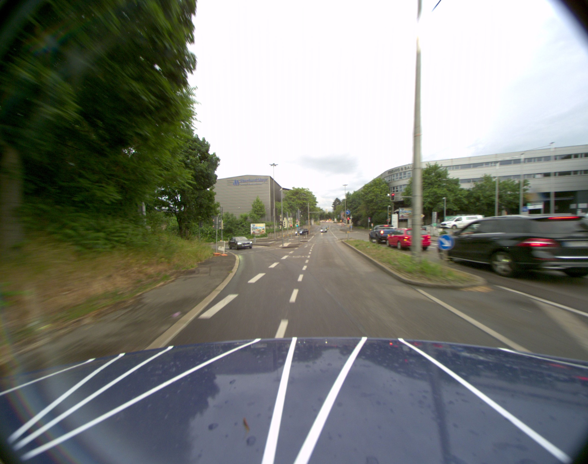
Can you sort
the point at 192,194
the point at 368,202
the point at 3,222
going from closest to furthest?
the point at 3,222 → the point at 192,194 → the point at 368,202

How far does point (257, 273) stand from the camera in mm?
9048

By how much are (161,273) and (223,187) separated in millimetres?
55925

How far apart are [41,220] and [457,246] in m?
11.0

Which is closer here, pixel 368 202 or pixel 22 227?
pixel 22 227

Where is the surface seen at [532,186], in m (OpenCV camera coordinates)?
(53.65, -10.76, 46.62)

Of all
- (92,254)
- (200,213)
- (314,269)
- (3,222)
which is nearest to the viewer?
(3,222)

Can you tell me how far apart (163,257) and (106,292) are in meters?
3.50

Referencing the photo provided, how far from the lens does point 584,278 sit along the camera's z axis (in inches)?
218

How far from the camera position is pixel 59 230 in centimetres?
558

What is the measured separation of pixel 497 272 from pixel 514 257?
24.4 inches

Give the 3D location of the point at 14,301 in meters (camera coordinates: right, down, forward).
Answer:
(-4.72, 1.13, 3.48)

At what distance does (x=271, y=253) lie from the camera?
16.6 m

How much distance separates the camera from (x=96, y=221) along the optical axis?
7.00 m

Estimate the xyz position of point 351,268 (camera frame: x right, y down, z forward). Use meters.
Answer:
(2.32, 1.42, 8.55)

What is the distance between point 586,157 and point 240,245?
72726 mm

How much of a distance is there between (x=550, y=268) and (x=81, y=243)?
12.2 metres

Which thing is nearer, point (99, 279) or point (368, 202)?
point (99, 279)

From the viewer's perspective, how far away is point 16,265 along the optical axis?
3626mm

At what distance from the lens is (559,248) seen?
4940 millimetres

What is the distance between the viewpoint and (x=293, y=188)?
233 feet

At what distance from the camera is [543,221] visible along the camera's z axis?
528 cm
